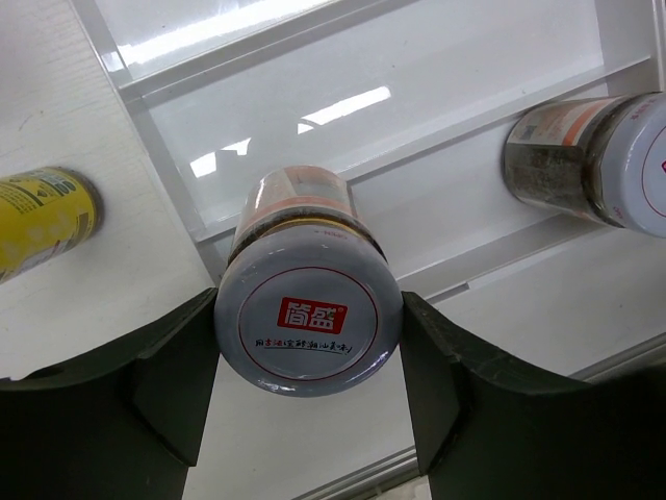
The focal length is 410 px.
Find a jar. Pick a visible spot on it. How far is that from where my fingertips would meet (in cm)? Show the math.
Where the fingertips would meet: pixel (310, 300), depth ≈ 14.9 cm
Jar: pixel (586, 158), depth ≈ 18.1 cm
Ahead = object depth - fingertip depth = 18.1 - 14.9 = 3.2 cm
Right of the fingertips ≈ 12.3 cm
Down from the fingertips ≈ -5.9 cm
Straight-line distance = √(ahead² + right² + down²) = √(3.2² + 12.3² + (-5.9)²) = 14.0 cm
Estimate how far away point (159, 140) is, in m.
0.22
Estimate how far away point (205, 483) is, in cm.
29.8
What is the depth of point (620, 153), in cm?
16.3
